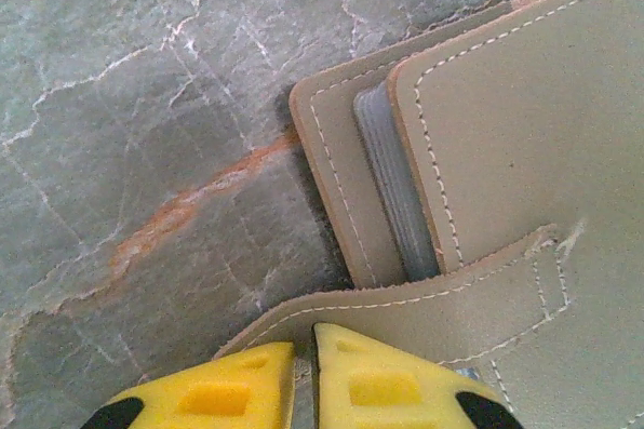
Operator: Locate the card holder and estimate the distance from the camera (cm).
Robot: 514,135, 8.0 cm
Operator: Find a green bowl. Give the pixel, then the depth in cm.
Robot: No green bowl in view, so I can't say.
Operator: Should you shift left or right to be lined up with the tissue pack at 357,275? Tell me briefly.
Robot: I can't see the tissue pack here.
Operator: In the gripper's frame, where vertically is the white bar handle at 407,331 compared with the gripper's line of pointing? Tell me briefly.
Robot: I can't spot any white bar handle.
